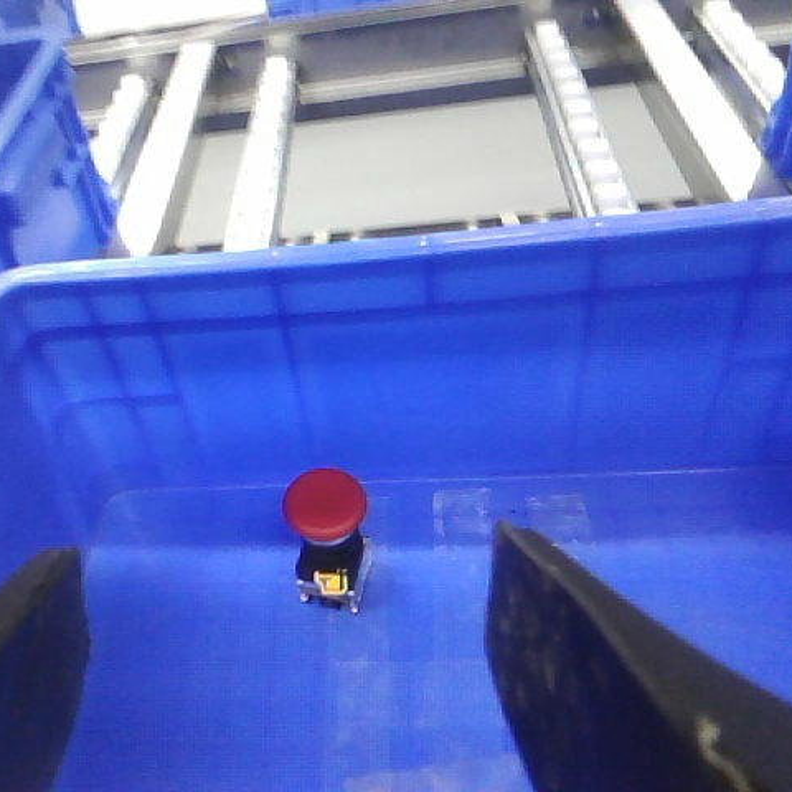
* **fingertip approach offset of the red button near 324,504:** 0.219 metres
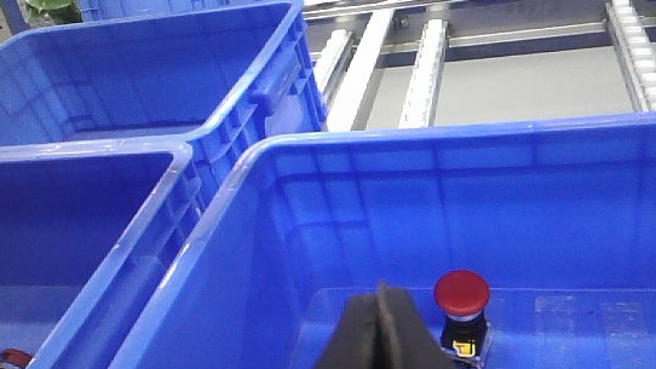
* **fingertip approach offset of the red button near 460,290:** 0.252 metres
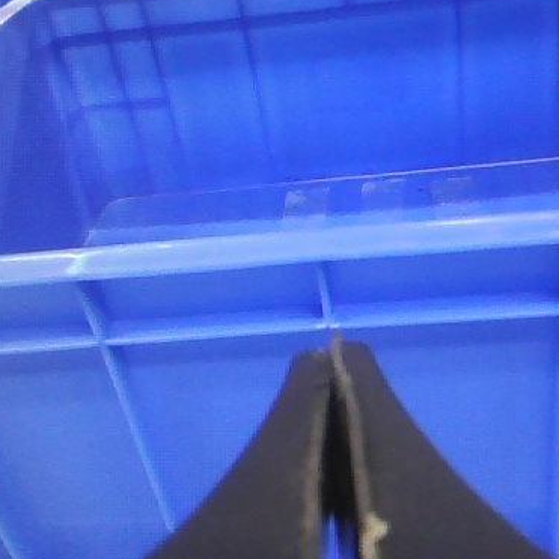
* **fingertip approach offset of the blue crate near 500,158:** 0.393 metres
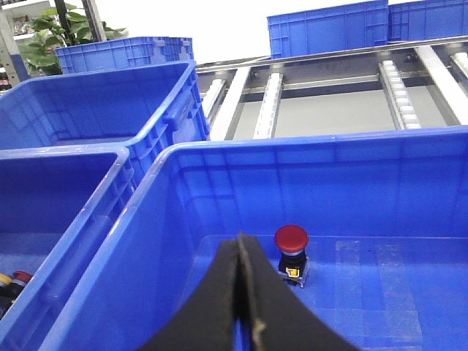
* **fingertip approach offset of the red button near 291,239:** 0.249 metres
